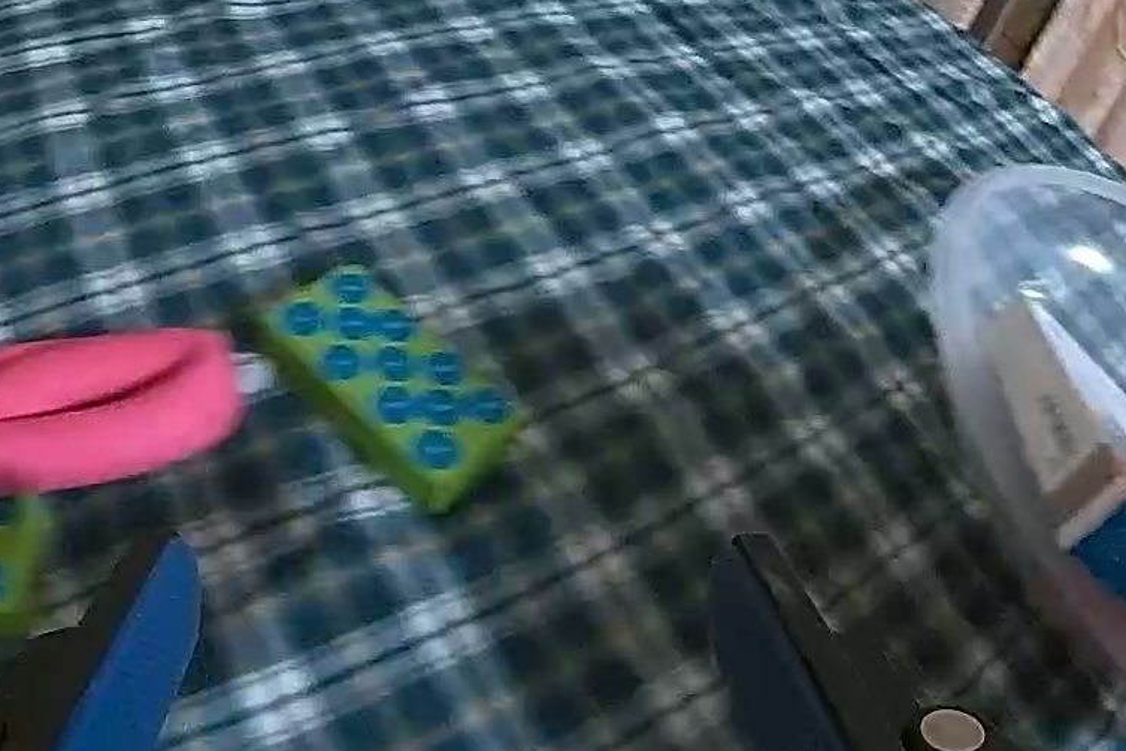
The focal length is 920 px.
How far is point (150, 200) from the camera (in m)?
0.254
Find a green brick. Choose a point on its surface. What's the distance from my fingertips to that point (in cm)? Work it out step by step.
Where the fingertips would meet: at (446, 540), depth: about 13.1 cm
Green brick: at (390, 384), depth: about 20.8 cm
Forward = object depth - fingertip depth = 20.8 - 13.1 = 7.7 cm
Right of the fingertips: about -1.3 cm
Down from the fingertips: about -1.6 cm
Straight-line distance = sqrt(forward^2 + right^2 + down^2) = sqrt(7.7^2 + (-1.3)^2 + (-1.6)^2) = 8.0 cm
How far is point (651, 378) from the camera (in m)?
0.238
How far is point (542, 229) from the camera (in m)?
0.271
